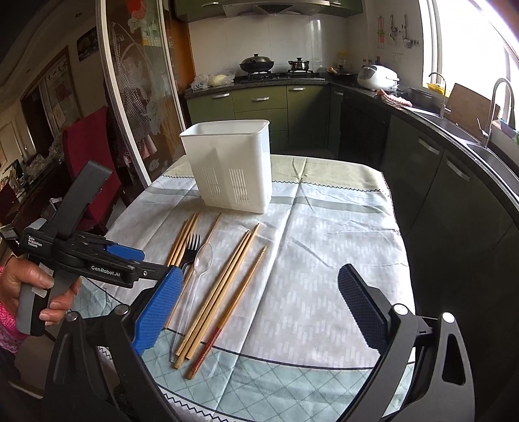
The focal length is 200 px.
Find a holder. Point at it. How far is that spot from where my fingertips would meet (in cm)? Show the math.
Where the fingertips would meet: pixel (259, 269), depth ~ 12.9 cm
Holder: pixel (232, 169), depth ~ 31.2 cm
Forward = object depth - fingertip depth = 31.2 - 12.9 = 18.3 cm
Right of the fingertips ~ -4.1 cm
Down from the fingertips ~ -10.8 cm
Distance = sqrt(forward**2 + right**2 + down**2) = sqrt(18.3**2 + (-4.1)**2 + (-10.8)**2) = 21.6 cm
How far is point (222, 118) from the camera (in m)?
1.62
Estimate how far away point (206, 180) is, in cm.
34.9
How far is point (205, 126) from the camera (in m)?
0.33
